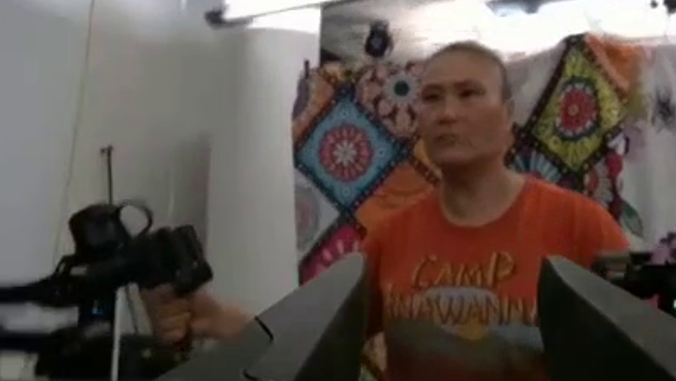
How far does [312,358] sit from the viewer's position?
64 mm

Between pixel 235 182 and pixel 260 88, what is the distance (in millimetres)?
605

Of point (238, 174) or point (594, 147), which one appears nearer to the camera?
point (594, 147)

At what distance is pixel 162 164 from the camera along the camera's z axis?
11.787 ft

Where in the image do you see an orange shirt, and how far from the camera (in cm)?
(469, 309), 82.4 cm

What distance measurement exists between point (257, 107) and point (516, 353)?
287.1 centimetres

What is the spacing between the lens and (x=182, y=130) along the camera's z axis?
3.650 meters

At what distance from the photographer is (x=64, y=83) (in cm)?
318.5

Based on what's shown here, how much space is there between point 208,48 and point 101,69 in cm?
67.0

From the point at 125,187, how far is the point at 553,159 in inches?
105.93

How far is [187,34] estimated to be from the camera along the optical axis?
11.825 ft

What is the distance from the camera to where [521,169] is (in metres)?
1.632

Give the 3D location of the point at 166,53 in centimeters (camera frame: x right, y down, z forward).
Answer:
(-105.8, -85.9, 353.4)

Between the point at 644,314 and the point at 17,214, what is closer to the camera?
the point at 644,314

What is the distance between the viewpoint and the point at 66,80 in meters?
3.190

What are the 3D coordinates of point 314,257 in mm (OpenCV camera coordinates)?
(-75, 227, 1903)

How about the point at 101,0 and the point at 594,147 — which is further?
the point at 101,0

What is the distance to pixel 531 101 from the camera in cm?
163.6
